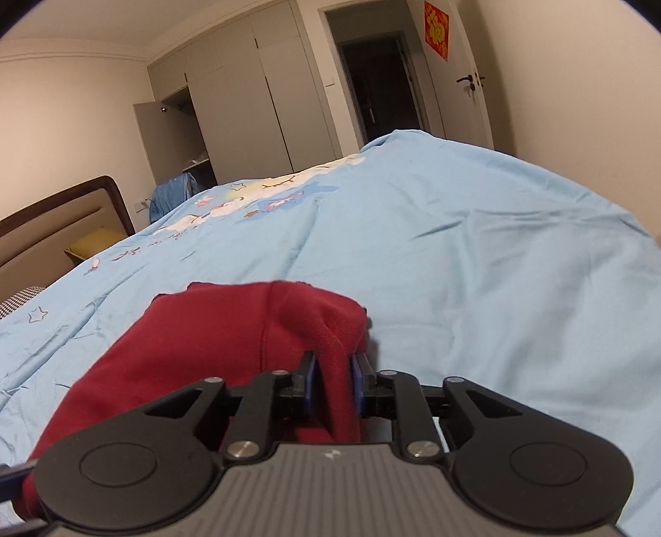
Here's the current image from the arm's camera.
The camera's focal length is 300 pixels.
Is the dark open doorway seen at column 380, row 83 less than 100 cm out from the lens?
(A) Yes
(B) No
(B)
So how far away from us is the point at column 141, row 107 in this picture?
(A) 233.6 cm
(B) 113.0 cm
(A)
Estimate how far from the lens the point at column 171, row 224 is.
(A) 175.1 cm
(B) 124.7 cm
(B)
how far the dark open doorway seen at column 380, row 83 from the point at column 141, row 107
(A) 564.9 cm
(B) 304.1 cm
(B)
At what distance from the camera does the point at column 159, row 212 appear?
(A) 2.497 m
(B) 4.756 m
(A)
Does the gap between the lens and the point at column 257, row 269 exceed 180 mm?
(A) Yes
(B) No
(A)
